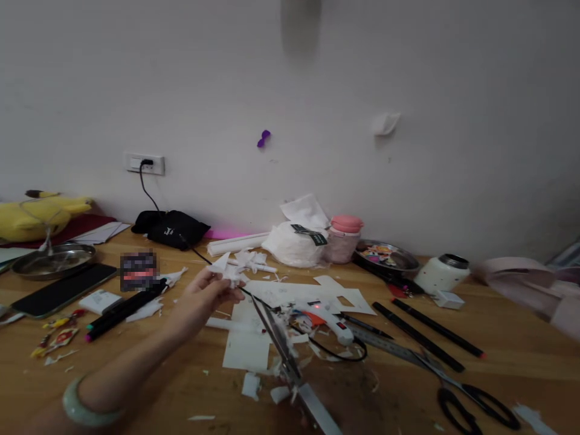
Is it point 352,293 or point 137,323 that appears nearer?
point 137,323

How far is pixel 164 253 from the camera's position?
0.472 m

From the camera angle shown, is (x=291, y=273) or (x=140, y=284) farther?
(x=291, y=273)

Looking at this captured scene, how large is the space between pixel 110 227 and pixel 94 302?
1.249ft

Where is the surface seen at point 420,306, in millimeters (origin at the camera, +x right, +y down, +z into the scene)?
(294, 274, 506)

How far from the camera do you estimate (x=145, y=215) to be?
49.0 centimetres

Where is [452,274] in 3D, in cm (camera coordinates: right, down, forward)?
(36.5, 17.4, 51.8)

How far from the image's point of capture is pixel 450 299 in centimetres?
50.9

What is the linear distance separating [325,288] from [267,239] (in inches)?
8.81

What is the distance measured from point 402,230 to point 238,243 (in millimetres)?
510

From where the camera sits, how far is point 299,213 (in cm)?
62.6

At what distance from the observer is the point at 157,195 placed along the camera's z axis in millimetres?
551

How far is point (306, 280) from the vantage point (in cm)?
49.3

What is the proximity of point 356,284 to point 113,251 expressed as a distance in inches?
25.57

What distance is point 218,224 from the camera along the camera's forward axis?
61.3 cm

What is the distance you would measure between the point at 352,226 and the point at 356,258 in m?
0.166

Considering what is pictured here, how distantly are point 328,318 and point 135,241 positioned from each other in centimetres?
55.9

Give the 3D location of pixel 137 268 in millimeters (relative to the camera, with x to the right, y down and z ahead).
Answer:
(-379, 170, 418)

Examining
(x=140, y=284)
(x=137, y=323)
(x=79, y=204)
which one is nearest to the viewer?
(x=137, y=323)

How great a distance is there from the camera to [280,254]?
0.533m

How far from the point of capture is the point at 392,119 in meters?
0.505

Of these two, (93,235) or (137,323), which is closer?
(137,323)

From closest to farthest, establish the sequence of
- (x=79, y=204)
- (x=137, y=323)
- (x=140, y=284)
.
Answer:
(x=137, y=323), (x=140, y=284), (x=79, y=204)
